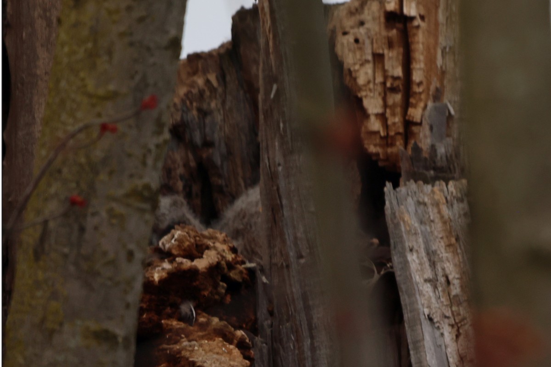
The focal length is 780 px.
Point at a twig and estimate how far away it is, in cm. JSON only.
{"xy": [52, 160], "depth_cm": 107.2}
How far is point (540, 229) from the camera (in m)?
0.964
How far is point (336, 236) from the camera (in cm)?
107.0
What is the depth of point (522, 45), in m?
0.972
